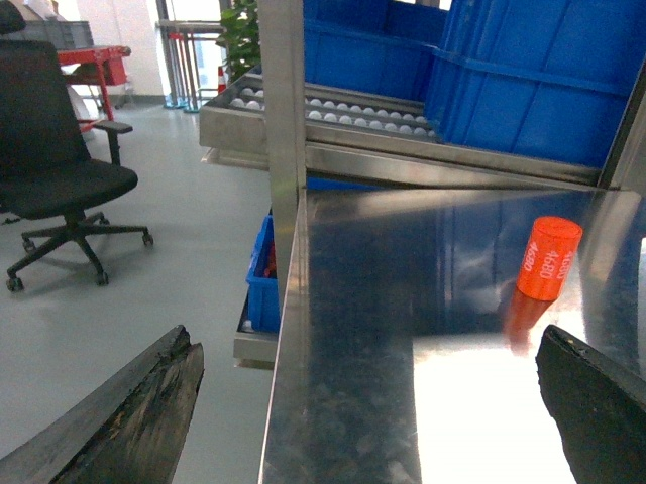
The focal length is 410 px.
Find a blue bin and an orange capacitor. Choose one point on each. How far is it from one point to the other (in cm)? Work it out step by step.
Blue bin: pixel (263, 287), depth ≈ 97.6 cm
Orange capacitor: pixel (555, 237), depth ≈ 41.4 cm
Gap across the image ≈ 40.3 cm
Depth gap = 97.6 − 41.4 = 56.2 cm
Straight-line distance = √(gap across the image² + depth gap²) = √(40.3² + 56.2²) = 69.2 cm
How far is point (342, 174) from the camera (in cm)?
75.9
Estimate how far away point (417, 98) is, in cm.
122.0
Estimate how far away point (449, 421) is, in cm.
31.4
